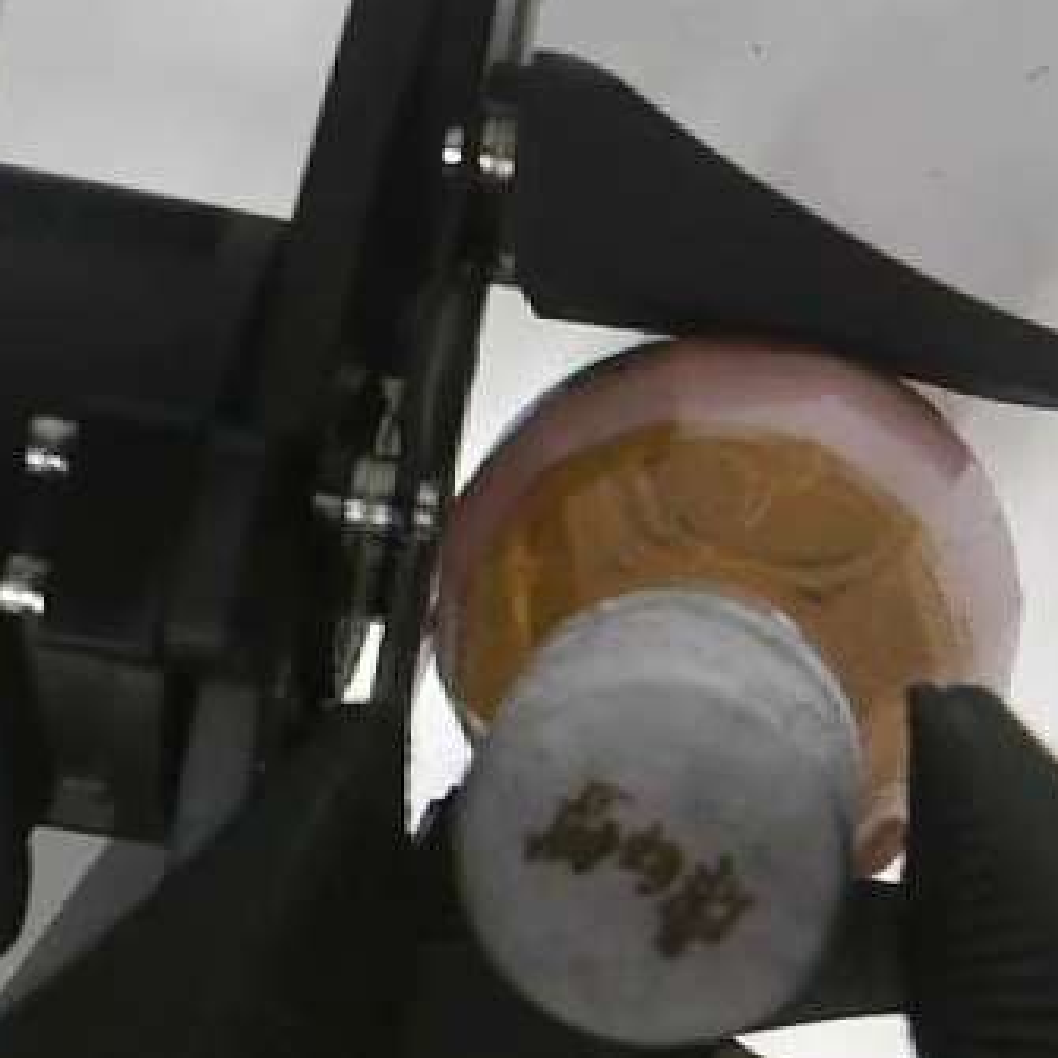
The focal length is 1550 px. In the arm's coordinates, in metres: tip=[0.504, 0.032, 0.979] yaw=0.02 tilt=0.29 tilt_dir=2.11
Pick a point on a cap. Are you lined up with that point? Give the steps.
Cap: pixel (655, 866)
Spot straight below the gripper: (662, 813)
Error right in the image ~ 0.001 m
Error up in the image ~ 0.003 m
Image right, in the arm's axes = (cos(yaw), sin(yaw)) = (cos(0.02), sin(0.02)) = (1.000, 0.020)
Image up, in the arm's axes = (-sin(yaw), cos(yaw)) = (-0.020, 1.000)
Move = error right * image right + error up * image up = 0.001 * (1.000, 0.020) + 0.003 * (-0.020, 1.000) = (0.001, 0.003) m
Goal = tip + move = (0.504, 0.032) + (0.001, 0.003) = (0.505, 0.035) m
Length of the move = sqrt(0.001**2 + 0.003**2) = 0.003 m
Lined up (within 0.02 m)? 0.003 < 0.02, so yes
